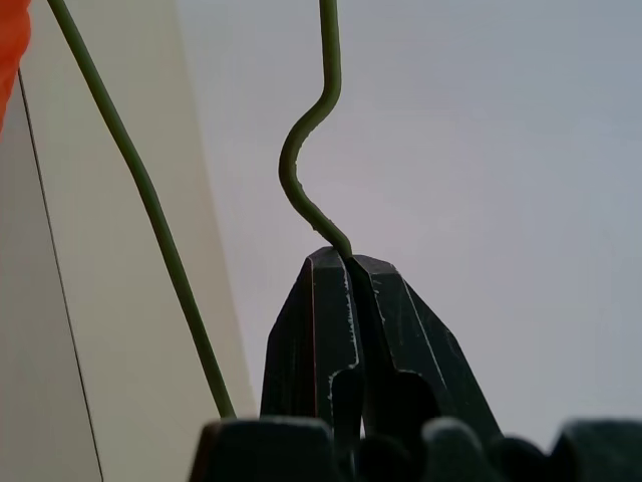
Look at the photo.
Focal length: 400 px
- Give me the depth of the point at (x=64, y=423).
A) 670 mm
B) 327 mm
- B)
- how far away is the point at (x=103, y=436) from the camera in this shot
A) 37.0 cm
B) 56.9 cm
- A)
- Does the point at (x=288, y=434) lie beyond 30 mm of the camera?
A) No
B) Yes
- B)
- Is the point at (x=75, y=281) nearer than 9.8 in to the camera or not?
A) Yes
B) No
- B)
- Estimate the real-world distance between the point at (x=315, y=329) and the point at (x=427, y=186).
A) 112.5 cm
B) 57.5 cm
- B)
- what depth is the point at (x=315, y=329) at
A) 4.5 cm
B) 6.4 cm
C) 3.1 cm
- B)
